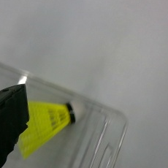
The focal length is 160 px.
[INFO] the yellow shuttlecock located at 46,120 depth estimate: 19.4 centimeters.
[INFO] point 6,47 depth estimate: 21.9 centimeters.
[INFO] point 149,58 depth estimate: 22.7 centimeters.
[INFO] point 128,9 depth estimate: 23.4 centimeters.
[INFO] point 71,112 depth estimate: 20.7 centimeters.
